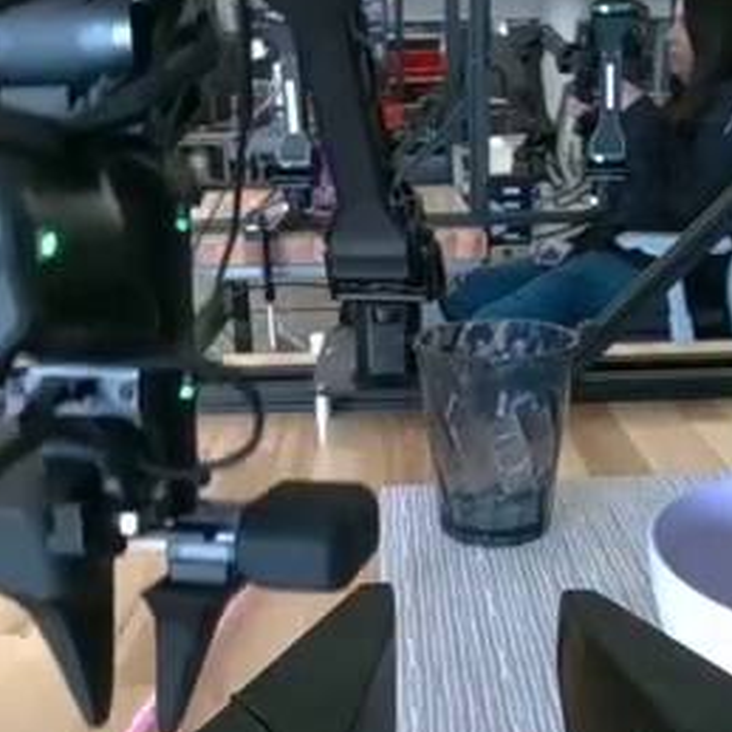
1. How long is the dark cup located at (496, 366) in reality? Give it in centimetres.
13.5 cm.
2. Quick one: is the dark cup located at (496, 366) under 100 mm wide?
Yep.
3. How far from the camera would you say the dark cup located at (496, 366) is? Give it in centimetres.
50.2 cm.
